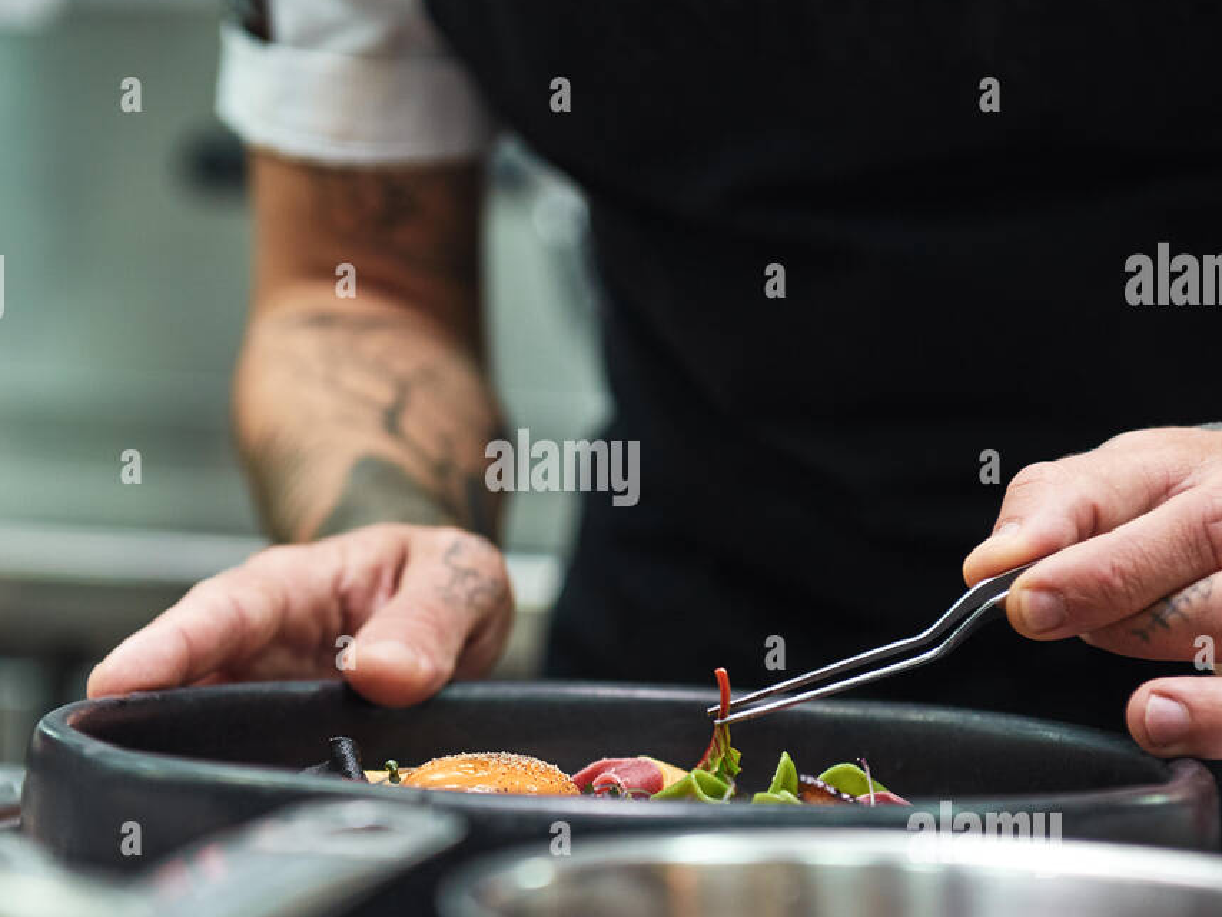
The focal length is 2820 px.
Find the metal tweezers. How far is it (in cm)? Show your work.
Position in the image: (885, 654)
Opposite edges: (713, 720), (1038, 561)
Size in the image = sqrt((1038 - 713)**2 + (720 - 561)**2) = 362 px
Physical size ~ 9.0 cm
Distance = focal length * physical size / size in the image = 2820 * 9.0 / 362 = 70.1 cm
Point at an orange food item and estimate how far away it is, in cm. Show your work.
Position in the image: (490, 774)
Opposite edges: (402, 770), (574, 781)
Size in the image = sqrt((574 - 402)**2 + (781 - 770)**2) = 172 px
Physical size ~ 4.2 cm
Distance = focal length * physical size / size in the image = 2820 * 4.2 / 172 = 68.9 cm
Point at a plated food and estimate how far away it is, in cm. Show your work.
Position in the image: (623, 774)
Opposite edges: (309, 768), (907, 803)
Size in the image = sqrt((907 - 309)**2 + (803 - 768)**2) = 599 px
Physical size ~ 14.6 cm
Distance = focal length * physical size / size in the image = 2820 * 14.6 / 599 = 68.7 cm
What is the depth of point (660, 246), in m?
1.001
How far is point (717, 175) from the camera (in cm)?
96.3
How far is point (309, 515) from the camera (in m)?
1.023
